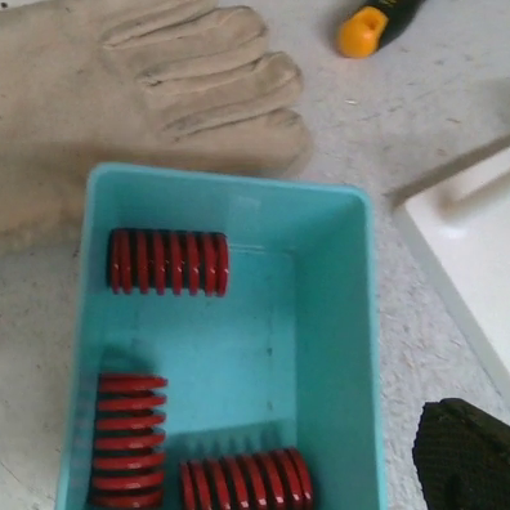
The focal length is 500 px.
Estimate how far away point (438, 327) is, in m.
0.26
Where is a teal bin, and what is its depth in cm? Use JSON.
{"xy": [267, 366], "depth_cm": 24.0}
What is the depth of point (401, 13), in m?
0.28
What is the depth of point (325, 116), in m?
0.29
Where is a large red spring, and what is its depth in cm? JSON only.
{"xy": [259, 488], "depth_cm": 19.8}
